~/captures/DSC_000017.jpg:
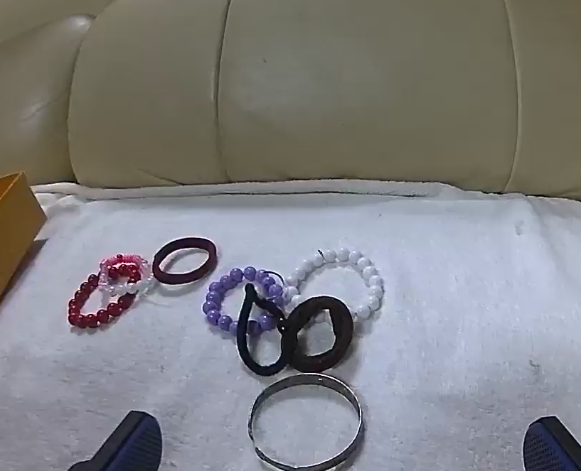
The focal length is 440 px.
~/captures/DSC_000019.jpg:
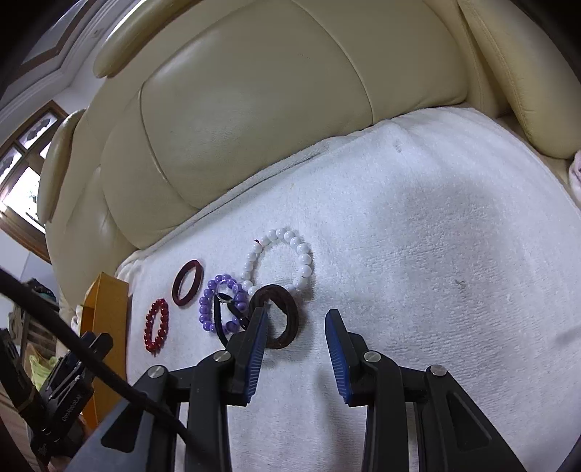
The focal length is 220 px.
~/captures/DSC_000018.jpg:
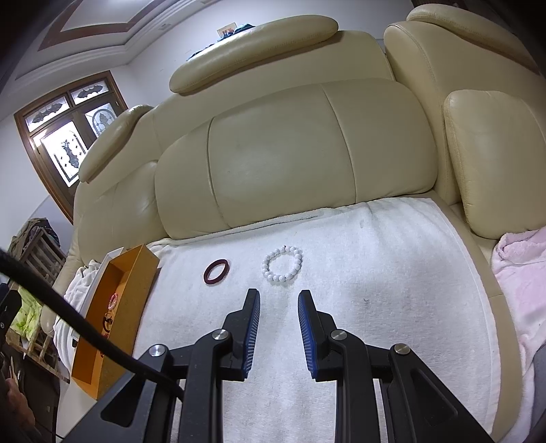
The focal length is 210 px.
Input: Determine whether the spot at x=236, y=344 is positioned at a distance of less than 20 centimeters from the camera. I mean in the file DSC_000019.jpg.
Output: Yes
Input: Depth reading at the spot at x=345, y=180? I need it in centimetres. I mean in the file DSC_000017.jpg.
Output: Depth: 39.5 centimeters.
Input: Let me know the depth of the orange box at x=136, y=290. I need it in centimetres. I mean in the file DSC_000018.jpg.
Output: About 36.0 centimeters from the camera.
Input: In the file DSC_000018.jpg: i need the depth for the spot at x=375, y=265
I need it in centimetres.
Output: About 26.3 centimeters from the camera.
